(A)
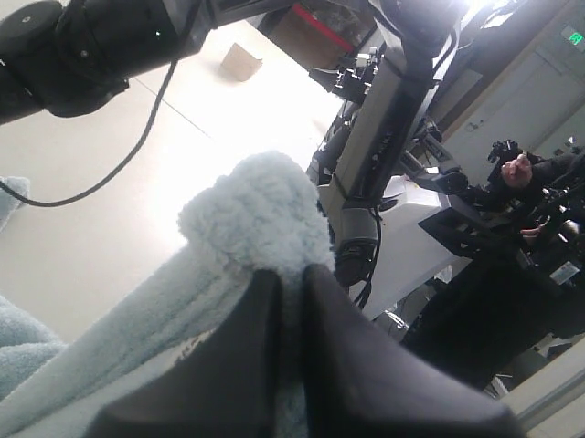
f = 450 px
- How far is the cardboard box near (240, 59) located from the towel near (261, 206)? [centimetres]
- Around 123.4 cm.
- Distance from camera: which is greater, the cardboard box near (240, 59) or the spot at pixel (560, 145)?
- It would be the spot at pixel (560, 145).
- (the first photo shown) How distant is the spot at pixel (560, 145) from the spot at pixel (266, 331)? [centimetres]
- ~594.9 cm
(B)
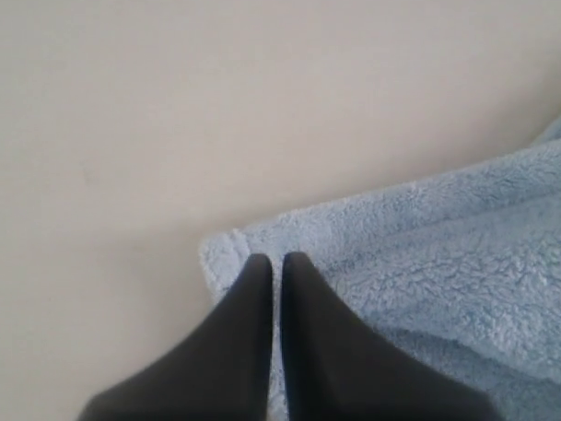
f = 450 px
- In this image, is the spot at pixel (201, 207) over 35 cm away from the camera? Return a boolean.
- False
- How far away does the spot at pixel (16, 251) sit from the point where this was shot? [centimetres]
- About 22.3 cm from the camera.
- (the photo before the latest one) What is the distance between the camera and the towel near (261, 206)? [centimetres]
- The depth is 12.0 cm.
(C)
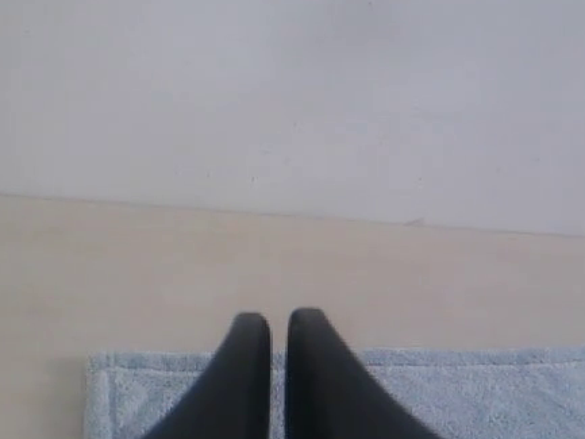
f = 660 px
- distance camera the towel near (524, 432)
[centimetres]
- The camera is 55.7 cm from the towel near (524, 432).
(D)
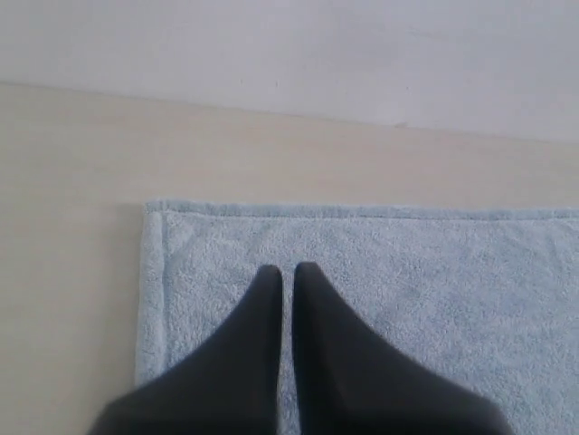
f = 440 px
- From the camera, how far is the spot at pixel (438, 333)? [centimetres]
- The spot at pixel (438, 333) sits about 36.6 cm away.
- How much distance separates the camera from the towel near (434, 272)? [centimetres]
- 43.0 cm or so.
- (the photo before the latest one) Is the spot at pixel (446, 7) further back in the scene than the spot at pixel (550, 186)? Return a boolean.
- False
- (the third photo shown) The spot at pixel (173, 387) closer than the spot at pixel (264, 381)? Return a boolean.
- False
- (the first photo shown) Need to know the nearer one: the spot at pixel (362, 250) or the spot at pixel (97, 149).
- The spot at pixel (362, 250) is nearer.
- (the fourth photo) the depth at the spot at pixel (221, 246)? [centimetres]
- 40.1 cm or so.
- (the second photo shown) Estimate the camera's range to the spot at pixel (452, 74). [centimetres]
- Somewhere near 21.1 cm.
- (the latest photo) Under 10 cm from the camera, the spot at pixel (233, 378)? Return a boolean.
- True
